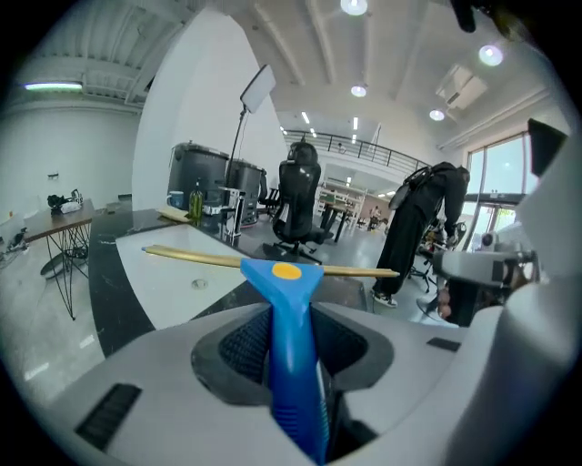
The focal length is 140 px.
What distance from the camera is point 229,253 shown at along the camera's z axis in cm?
41.0

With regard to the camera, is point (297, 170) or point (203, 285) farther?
point (297, 170)

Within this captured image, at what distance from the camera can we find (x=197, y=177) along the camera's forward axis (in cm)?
119.2

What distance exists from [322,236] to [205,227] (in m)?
1.04

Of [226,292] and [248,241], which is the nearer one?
[226,292]

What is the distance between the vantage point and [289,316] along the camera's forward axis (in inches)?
3.76

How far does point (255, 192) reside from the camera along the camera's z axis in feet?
7.41

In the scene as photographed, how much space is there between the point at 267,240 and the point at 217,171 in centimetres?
115.0

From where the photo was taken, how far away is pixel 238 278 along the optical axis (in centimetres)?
30.6

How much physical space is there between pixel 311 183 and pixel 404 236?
94.3cm

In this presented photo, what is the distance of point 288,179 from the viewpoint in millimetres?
1130

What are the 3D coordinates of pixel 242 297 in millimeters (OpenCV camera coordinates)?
(-94, 126, 254)

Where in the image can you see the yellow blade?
[214, 259]

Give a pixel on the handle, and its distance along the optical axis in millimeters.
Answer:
(292, 346), 81 millimeters

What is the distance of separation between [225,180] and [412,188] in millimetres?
1985

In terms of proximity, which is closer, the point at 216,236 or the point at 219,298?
the point at 219,298

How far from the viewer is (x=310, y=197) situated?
1.07m

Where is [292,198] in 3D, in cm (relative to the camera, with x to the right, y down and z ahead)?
(2.7, -30.6, 115.3)

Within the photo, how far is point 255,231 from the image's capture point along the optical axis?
2.28 m
